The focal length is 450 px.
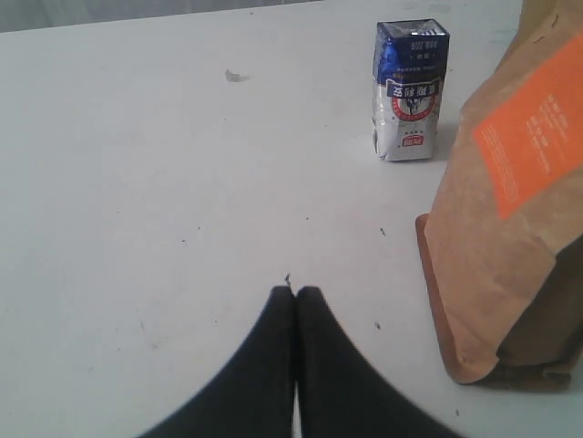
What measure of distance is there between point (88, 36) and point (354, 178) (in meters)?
0.468

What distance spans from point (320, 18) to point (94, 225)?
43.9 cm

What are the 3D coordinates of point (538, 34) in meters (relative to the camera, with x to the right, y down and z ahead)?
(0.099, -0.066, 0.181)

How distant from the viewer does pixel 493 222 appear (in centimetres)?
19.2

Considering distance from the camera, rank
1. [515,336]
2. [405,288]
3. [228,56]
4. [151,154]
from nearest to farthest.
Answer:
[515,336] < [405,288] < [151,154] < [228,56]

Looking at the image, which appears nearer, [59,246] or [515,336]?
[515,336]

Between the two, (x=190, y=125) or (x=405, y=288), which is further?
(x=190, y=125)

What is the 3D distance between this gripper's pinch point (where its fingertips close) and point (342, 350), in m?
0.036

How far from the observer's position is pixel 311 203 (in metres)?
0.336

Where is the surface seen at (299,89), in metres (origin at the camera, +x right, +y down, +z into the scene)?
(0.010, -0.115, 0.474)

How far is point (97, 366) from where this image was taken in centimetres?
24.5

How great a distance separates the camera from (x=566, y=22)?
16.6cm

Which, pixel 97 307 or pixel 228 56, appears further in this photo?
pixel 228 56

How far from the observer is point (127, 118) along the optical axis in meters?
0.447

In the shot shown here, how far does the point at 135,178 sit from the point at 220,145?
79mm

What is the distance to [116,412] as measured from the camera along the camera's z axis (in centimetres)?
22.5

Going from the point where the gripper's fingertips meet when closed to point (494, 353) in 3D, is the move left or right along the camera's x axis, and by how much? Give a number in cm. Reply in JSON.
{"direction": "right", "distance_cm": 9.0}

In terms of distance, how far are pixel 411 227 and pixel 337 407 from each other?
257mm

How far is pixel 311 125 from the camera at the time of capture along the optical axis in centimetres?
41.9

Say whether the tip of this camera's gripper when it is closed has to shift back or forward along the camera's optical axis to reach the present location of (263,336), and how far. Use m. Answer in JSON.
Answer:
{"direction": "back", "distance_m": 0.030}

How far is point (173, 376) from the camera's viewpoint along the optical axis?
237 millimetres

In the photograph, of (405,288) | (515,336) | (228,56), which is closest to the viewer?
(515,336)

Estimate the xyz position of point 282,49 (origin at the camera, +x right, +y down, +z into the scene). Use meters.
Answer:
(-0.009, -0.183, 0.554)

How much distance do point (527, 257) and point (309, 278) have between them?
0.139 m

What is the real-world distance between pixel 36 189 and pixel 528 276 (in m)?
0.357

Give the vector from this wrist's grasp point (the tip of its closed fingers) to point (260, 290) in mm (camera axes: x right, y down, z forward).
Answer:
(-20, 25, 157)

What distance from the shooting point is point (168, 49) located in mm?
571
